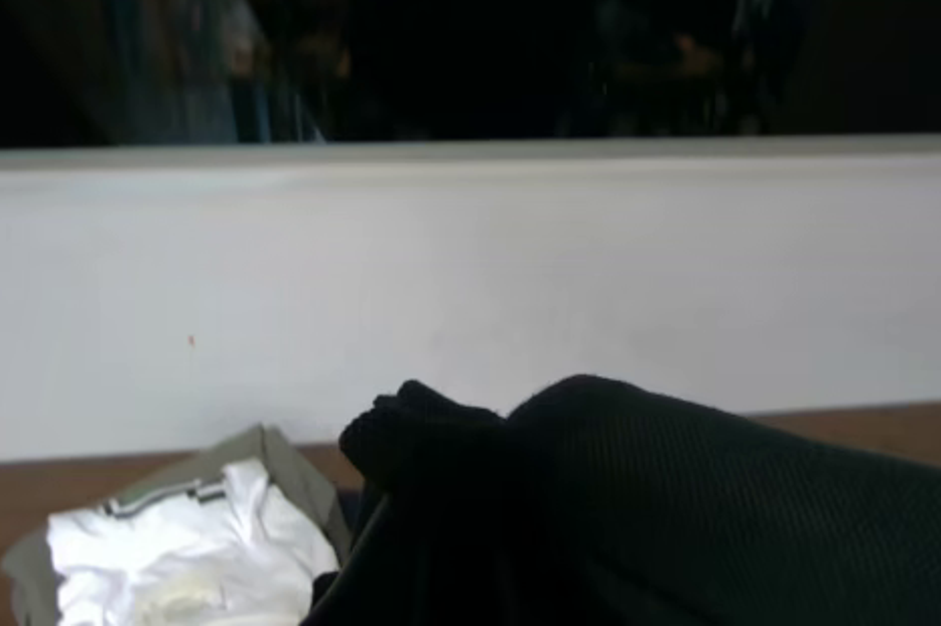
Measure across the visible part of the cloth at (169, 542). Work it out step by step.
Actual size ≈ 23.6 cm
Opposite edges: (49, 542), (327, 542)
Apparent size = 327 − 49 = 278 px
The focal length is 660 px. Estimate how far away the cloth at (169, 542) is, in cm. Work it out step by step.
Depth = focal length × actual size / apparent size = 660 × 23.6 / 278 = 56.0 cm
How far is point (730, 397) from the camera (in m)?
0.880
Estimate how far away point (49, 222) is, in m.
0.645
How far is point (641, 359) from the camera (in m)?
0.825
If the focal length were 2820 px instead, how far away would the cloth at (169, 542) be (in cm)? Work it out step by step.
Depth = focal length × actual size / apparent size = 2820 × 23.6 / 278 = 239.4 cm
